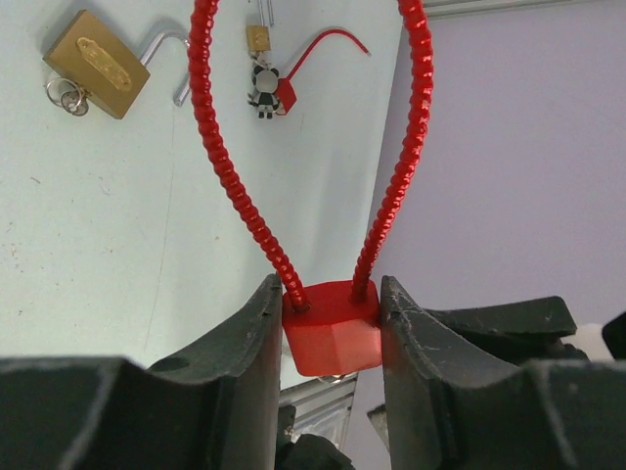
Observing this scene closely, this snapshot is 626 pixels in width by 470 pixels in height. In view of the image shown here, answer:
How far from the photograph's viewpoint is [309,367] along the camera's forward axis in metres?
0.14

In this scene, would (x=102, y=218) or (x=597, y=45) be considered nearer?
(x=102, y=218)

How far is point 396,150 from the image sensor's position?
800 millimetres

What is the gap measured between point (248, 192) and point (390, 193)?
41.6 cm

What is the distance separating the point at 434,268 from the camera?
2.484 ft

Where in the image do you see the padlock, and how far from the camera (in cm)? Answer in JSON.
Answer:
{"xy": [98, 64], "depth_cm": 33.5}

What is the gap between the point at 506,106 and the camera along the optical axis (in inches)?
28.26

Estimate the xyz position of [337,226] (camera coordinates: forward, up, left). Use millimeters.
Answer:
(695, 14, -42)

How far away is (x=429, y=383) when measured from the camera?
67 millimetres

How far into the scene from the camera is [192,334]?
477 millimetres

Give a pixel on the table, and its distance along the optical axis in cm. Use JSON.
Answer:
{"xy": [22, 245], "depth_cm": 32.8}

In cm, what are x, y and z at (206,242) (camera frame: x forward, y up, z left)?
(47.4, -0.8, 11.6)

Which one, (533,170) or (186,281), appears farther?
(533,170)

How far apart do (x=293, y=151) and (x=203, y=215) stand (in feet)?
0.56

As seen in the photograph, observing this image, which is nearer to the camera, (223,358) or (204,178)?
(223,358)

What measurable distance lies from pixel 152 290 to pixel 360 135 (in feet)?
1.42

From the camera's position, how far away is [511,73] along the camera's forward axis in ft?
2.35

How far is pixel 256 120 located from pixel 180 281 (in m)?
0.21

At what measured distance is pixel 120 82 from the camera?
0.35 meters
